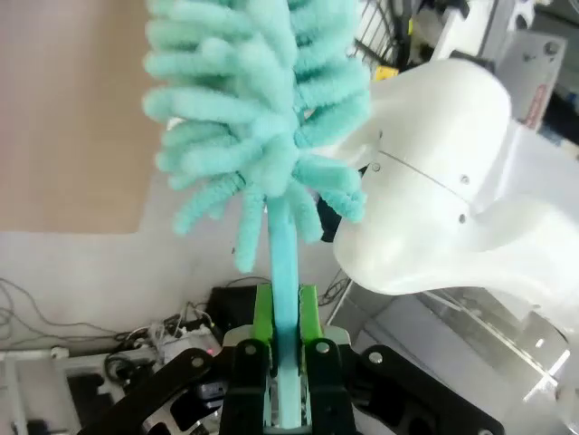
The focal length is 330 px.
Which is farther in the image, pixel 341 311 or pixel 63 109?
pixel 341 311

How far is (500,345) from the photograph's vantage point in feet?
6.93

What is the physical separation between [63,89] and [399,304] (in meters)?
2.85

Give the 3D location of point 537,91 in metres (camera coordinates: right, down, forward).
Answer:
(0.700, -0.369, 0.687)

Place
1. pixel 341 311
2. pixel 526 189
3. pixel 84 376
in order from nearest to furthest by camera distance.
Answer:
pixel 526 189 < pixel 84 376 < pixel 341 311

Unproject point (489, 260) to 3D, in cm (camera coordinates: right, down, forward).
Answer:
(18.1, 3.4, 26.0)

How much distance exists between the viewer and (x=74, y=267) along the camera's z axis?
125.9cm

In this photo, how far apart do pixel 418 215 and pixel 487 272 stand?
8.7 centimetres

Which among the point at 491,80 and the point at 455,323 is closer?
the point at 491,80

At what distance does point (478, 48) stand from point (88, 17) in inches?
35.49

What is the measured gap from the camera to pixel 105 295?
1.45m

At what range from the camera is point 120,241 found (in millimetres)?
1331

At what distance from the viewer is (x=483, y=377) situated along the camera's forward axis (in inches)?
84.59

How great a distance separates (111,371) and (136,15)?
5.905 ft

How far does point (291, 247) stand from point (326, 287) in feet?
8.33

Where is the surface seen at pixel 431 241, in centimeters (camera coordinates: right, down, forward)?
(12.7, 1.7, 27.7)

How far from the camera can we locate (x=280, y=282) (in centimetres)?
11.8

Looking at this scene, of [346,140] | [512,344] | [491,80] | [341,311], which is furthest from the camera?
[341,311]

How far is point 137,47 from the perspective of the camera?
26.3 cm

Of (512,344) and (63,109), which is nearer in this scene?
(63,109)

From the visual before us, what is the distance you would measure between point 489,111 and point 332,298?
263.0 cm

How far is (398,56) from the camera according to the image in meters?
0.67

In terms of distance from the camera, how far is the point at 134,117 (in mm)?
302
